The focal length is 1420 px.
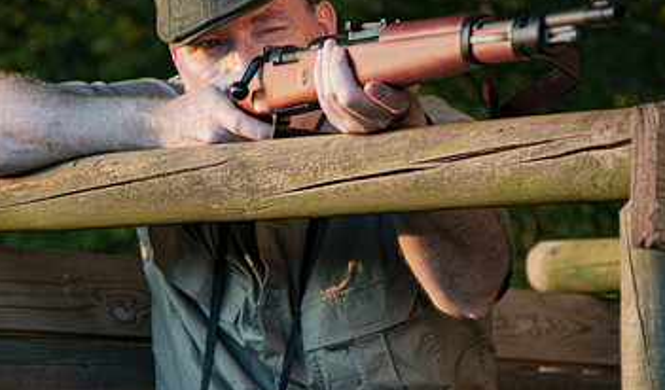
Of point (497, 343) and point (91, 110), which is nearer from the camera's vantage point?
point (91, 110)

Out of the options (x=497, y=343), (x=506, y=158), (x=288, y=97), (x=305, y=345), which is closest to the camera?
(x=506, y=158)

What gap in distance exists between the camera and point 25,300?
3700mm

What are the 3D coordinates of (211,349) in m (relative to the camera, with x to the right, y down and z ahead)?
(-0.29, 0.37, 3.38)

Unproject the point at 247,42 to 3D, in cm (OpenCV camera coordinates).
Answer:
(-20, -36, 336)

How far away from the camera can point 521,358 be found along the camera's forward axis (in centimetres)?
465

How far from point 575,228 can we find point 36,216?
4098mm

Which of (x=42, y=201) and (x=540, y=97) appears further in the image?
(x=42, y=201)

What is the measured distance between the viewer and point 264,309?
335 centimetres

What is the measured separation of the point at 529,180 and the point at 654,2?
6148 millimetres

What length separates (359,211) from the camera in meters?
2.53

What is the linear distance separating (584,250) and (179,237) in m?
1.88

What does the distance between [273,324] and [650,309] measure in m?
1.32

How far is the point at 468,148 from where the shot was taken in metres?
2.32

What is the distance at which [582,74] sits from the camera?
312 inches

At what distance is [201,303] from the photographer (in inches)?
137

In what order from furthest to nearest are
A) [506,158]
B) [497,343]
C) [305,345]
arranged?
[497,343] → [305,345] → [506,158]

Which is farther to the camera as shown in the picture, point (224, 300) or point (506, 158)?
point (224, 300)

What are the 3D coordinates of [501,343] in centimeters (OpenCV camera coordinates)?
(54, 48, 457)

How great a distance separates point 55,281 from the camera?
12.3 ft

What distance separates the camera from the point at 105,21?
7523 millimetres

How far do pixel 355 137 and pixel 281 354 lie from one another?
94 cm

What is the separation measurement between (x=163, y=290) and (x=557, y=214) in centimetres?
372
